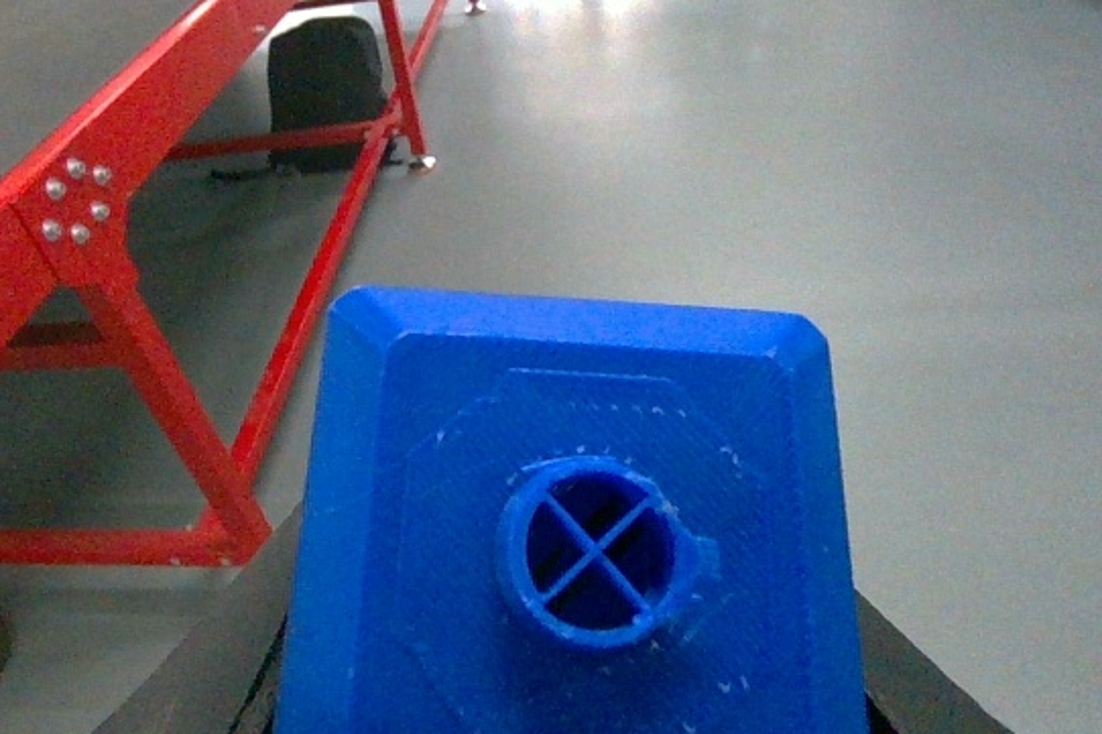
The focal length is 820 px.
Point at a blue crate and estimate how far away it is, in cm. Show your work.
Pixel: (576, 554)
Opposite edges: (303, 532), (846, 532)
Size in the image = 846 - 303 = 543 px
Real size ≈ 4.4 cm
Depth = focal length * real size / size in the image = 820 * 4.4 / 543 = 6.6 cm
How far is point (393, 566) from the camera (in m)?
0.063
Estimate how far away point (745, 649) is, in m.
0.063
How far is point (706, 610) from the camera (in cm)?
6.3
